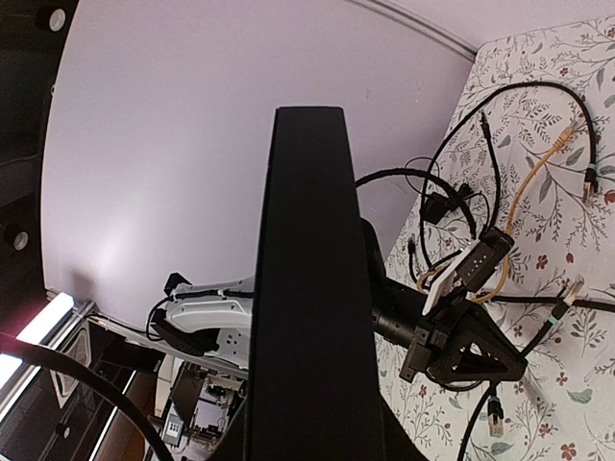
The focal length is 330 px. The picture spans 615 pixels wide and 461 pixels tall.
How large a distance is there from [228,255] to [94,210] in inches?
15.24

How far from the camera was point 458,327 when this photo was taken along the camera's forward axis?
9.86 inches

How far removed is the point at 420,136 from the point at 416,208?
0.558ft

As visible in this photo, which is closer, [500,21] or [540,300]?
[540,300]

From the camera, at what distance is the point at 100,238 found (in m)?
0.769

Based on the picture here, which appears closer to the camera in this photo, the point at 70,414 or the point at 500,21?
the point at 500,21

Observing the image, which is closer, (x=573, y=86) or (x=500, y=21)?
(x=573, y=86)

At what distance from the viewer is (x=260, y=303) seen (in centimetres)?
6.9

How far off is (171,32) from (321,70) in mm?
345

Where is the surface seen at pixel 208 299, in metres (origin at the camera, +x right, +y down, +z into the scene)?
(-0.132, 0.092, 0.409)

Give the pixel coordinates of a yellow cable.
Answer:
(528, 181)

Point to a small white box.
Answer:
(449, 278)

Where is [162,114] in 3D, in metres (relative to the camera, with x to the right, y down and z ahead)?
(-0.327, -0.255, 0.657)

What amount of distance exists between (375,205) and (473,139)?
287 mm

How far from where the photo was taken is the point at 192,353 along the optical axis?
487 millimetres

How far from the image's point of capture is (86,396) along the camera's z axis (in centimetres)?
371.2

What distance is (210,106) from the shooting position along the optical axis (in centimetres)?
65.7

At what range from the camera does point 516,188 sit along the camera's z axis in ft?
1.214

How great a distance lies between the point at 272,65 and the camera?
629 mm
